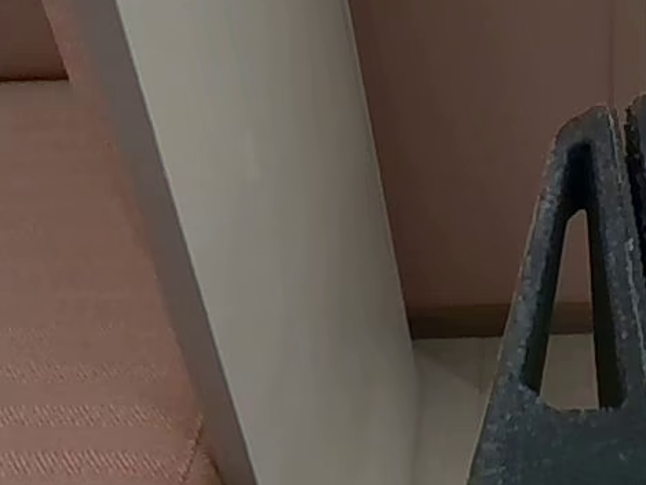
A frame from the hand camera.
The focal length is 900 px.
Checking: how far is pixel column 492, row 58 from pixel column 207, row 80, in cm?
50.3 centimetres
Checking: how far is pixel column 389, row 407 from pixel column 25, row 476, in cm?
41.3 centimetres
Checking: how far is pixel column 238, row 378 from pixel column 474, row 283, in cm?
65.6 centimetres
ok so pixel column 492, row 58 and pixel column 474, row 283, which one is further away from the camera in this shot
pixel column 474, row 283
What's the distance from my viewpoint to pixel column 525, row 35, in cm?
87.3 centimetres
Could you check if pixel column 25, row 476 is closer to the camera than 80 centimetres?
yes
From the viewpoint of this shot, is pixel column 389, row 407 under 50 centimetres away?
no
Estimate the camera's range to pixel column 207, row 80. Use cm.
45.8 centimetres
